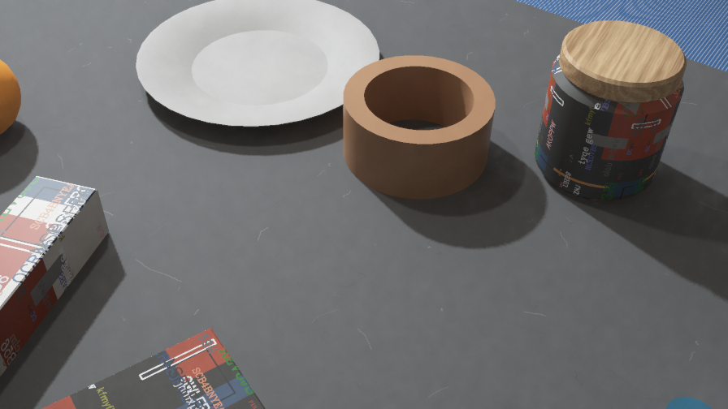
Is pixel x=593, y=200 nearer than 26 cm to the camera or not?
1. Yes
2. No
2

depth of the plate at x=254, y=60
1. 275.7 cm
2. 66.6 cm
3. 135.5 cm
2

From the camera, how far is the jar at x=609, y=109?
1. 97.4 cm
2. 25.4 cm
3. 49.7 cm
3

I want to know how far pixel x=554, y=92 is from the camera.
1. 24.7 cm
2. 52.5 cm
2

